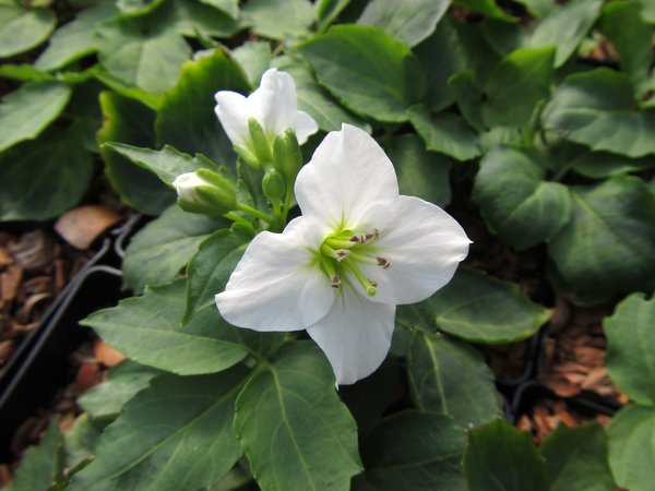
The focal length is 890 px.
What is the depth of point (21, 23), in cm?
25.4
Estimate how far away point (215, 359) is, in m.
0.164
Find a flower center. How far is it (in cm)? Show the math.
Location: (350, 258)
Opposite edges: (320, 251), (389, 265)
Apparent size = sqrt((389 - 320)^2 + (265 - 251)^2) = 70 px
True size ≈ 1.2 cm
Depth = focal length * true size / apparent size = 890 * 1.2 / 70 = 15.3 cm
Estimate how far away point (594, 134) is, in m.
0.206
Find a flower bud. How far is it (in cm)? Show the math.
Location: (205, 192)
Opposite edges: (173, 184), (236, 200)
Apparent size = sqrt((236 - 173)^2 + (200 - 184)^2) = 65 px
True size ≈ 1.1 cm
Depth = focal length * true size / apparent size = 890 * 1.1 / 65 = 15.1 cm
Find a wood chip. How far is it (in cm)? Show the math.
Location: (85, 225)
Opposite edges: (58, 232), (117, 214)
Apparent size = sqrt((117 - 58)^2 + (232 - 214)^2) = 62 px
True size ≈ 1.6 cm
Depth = focal length * true size / apparent size = 890 * 1.6 / 62 = 23.0 cm
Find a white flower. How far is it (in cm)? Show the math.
Location: (345, 258)
Opposite edges: (284, 330), (397, 186)
Apparent size = sqrt((397 - 284)^2 + (330 - 186)^2) = 183 px
True size ≈ 2.9 cm
Depth = focal length * true size / apparent size = 890 * 2.9 / 183 = 14.1 cm
